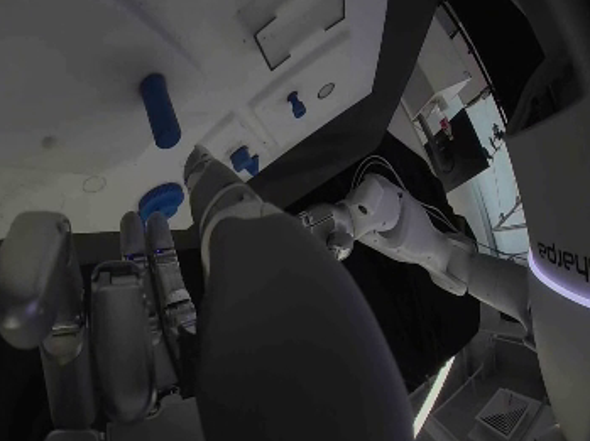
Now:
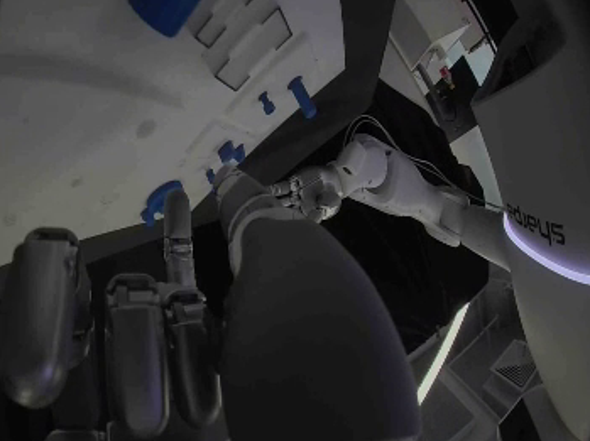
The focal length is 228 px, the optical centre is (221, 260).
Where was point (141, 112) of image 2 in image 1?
[152, 57]
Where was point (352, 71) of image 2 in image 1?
[374, 99]
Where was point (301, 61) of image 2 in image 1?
[337, 65]
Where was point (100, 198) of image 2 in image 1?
[83, 181]
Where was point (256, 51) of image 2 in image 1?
[303, 24]
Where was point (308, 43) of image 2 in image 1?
[349, 44]
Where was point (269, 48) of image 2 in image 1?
[318, 26]
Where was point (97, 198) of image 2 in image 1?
[79, 180]
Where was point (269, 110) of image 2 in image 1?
[299, 112]
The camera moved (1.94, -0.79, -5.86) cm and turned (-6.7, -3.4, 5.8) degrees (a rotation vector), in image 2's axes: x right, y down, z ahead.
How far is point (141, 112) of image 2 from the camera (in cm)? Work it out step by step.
Match in image 1: (152, 57)
Lens distortion: too large to triangulate
Depth by eye ≈ 15.6 cm
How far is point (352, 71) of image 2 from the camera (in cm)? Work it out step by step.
Match in image 1: (374, 99)
Lens distortion: too large to triangulate
Depth by eye ≈ 30.6 cm
